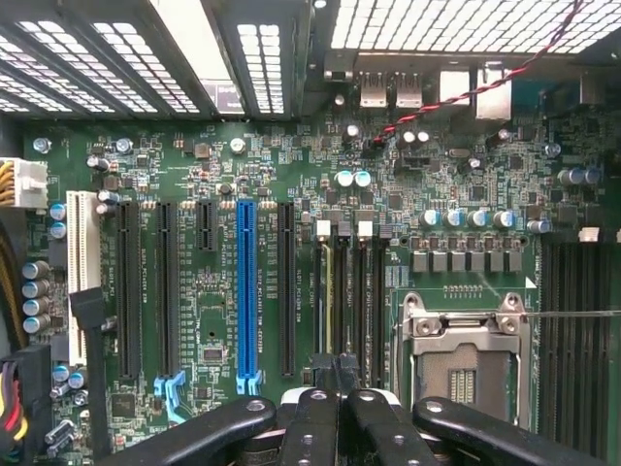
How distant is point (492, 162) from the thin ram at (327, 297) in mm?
~116 millimetres.
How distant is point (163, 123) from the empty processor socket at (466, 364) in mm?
~206 millimetres.
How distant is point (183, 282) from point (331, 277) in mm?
~78 millimetres.
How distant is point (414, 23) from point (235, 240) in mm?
~128 millimetres.
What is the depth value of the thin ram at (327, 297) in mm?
~202 millimetres.
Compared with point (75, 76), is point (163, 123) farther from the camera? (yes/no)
Yes.
